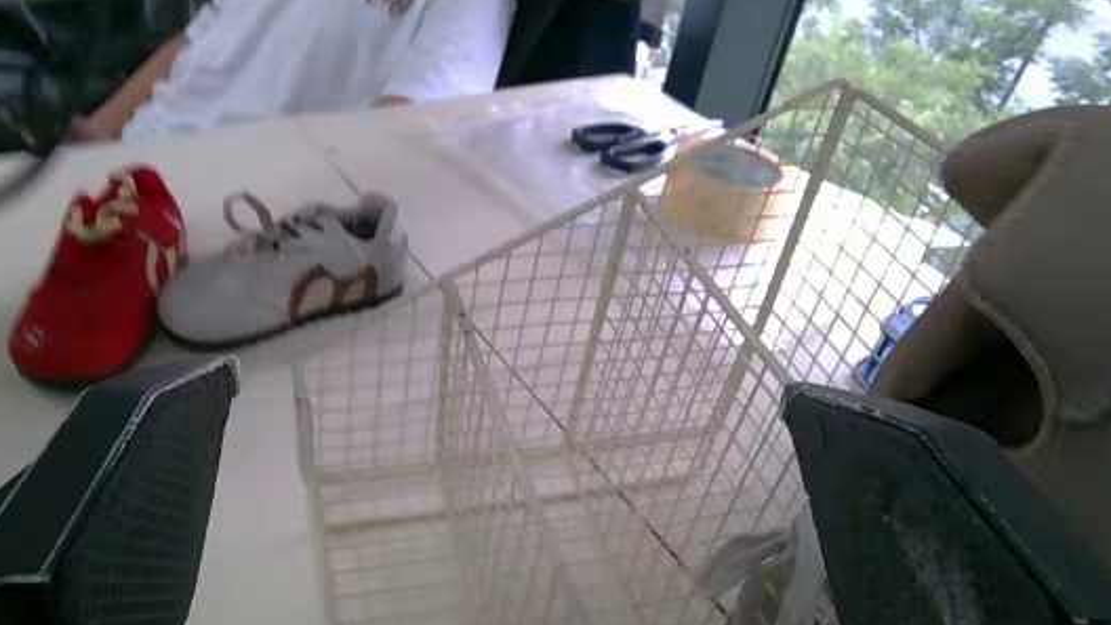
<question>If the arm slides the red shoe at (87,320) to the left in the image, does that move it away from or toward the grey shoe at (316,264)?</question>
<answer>Away from.</answer>
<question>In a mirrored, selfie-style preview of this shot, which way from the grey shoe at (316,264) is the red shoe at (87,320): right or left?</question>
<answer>Right.</answer>
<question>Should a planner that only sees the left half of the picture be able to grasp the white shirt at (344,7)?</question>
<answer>Yes.</answer>
